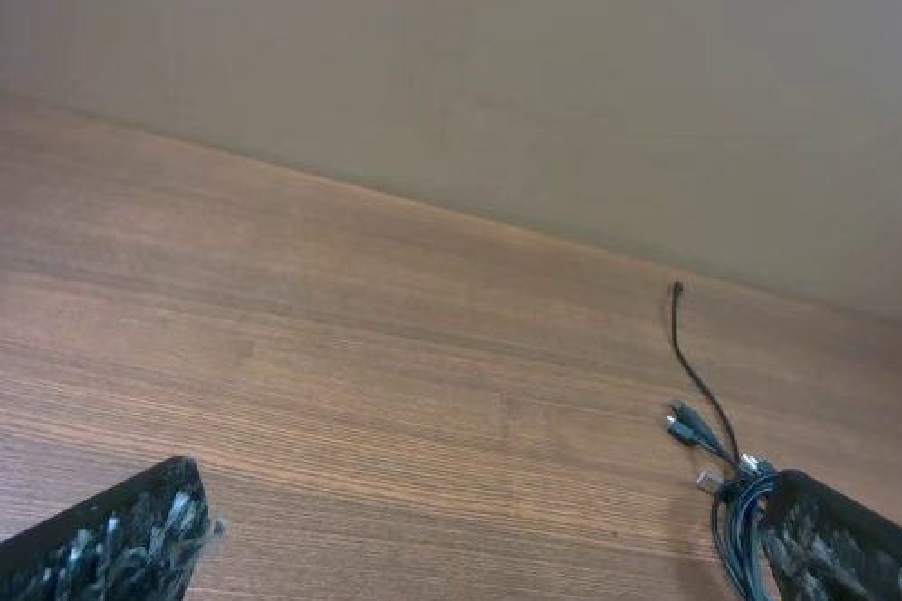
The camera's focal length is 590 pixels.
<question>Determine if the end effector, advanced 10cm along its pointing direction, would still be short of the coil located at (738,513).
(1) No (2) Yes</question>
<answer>2</answer>
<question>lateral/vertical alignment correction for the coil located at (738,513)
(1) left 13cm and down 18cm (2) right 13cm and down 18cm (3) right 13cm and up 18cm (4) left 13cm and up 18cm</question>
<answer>2</answer>
